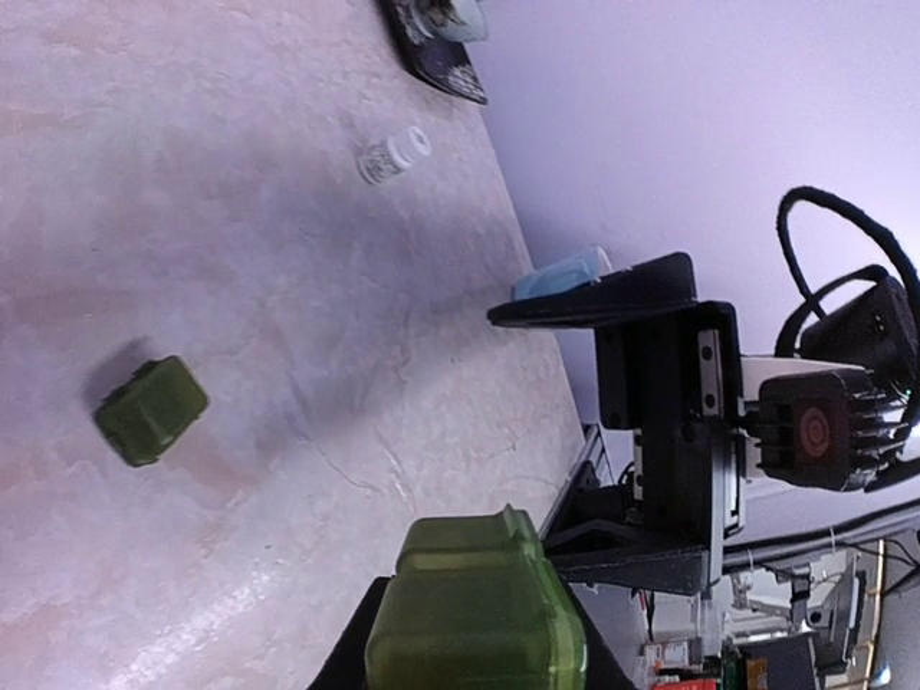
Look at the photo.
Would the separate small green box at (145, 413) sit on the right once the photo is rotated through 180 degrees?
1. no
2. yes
2.
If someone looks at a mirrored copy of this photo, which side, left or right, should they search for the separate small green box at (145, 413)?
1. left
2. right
2.
